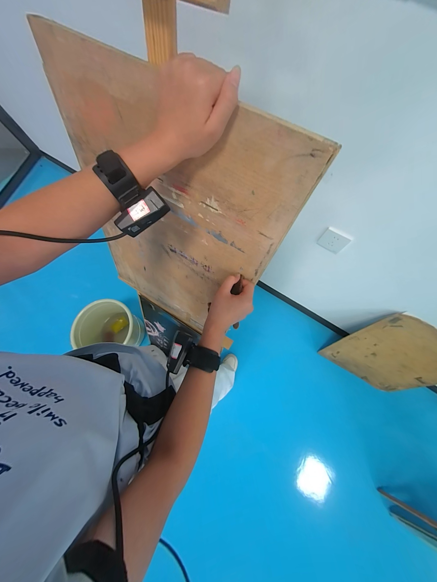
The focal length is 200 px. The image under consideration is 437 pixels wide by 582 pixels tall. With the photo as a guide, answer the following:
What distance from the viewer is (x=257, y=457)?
1.27 metres

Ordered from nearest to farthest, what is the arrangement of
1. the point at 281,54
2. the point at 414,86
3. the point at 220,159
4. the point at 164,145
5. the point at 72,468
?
1. the point at 72,468
2. the point at 164,145
3. the point at 220,159
4. the point at 414,86
5. the point at 281,54

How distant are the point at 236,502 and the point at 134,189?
1462mm

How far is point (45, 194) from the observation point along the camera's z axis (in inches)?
8.90

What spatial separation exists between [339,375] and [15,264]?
2209 mm

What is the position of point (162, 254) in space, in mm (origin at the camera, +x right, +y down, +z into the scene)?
(-142, -92, 495)

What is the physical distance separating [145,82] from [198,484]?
5.675 ft

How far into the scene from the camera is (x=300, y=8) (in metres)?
0.34

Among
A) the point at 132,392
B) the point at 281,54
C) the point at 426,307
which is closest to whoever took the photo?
the point at 132,392

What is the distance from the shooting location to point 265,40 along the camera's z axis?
15.98 inches

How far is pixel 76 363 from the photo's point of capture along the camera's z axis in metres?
0.28

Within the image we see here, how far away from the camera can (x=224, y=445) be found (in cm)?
138.6

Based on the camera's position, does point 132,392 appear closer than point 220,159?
No

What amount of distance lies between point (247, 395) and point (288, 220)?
1.74 metres

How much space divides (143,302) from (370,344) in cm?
112.6

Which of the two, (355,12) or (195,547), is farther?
(195,547)

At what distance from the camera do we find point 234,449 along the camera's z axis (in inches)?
52.38

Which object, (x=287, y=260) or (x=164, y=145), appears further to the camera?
(x=287, y=260)

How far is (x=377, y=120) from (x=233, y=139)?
0.40 metres

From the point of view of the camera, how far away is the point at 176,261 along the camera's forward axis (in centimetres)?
48.4

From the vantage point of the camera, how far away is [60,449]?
170 millimetres

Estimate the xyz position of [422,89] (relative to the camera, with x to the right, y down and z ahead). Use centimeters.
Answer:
(35.9, -35.4, 34.6)

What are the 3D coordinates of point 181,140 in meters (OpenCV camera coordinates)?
(-0.043, -0.176, 0.230)
